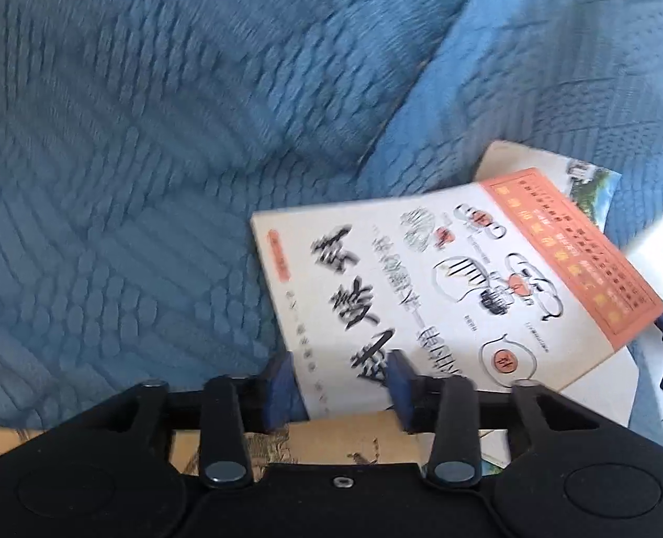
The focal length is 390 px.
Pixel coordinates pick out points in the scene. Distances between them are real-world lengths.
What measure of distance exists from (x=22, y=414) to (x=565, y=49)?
32.4cm

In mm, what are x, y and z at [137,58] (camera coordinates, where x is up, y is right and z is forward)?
(115, -107, 175)

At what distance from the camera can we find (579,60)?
0.572 feet

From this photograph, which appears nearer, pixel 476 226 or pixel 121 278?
pixel 121 278

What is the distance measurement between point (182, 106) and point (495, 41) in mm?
172

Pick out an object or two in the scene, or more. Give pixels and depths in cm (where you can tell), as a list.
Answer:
- book [448, 300]
- blue cover [134, 142]: 19.9 cm

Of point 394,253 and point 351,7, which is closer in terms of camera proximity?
point 351,7

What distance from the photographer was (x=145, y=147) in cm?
20.1

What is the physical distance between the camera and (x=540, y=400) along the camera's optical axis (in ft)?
0.277

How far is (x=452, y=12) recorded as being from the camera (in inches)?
6.37

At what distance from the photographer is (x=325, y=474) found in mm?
62

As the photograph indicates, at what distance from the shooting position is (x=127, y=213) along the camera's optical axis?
185 millimetres

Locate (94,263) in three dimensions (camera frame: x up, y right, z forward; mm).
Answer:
(3, -115, 167)

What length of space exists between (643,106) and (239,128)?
29.1 centimetres

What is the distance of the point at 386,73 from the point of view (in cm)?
19.5

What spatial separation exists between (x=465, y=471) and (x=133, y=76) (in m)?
0.232

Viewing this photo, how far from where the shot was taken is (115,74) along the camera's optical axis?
17.8 cm

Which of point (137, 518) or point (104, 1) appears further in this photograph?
point (104, 1)
